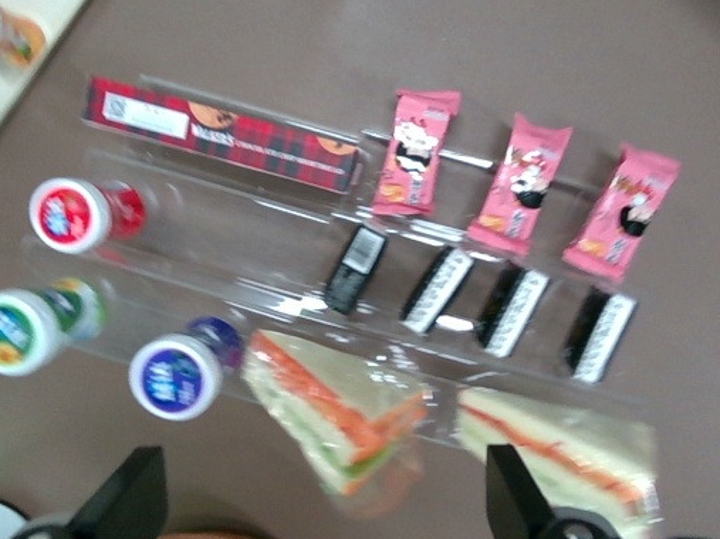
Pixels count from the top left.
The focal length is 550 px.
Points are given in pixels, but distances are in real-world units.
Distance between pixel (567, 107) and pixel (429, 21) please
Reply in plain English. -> Looks like 0.162 metres.
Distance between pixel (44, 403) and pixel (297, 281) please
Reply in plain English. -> Looks like 0.329 metres.
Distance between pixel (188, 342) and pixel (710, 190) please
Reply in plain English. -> Looks like 0.515 metres.
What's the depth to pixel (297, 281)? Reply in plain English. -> I'd say 0.572 metres.
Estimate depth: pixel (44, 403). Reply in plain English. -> Its depth is about 0.623 metres.
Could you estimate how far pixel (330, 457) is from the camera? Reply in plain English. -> Approximately 0.349 metres.
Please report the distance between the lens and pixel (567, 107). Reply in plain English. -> Roughly 0.542 metres from the viewpoint.
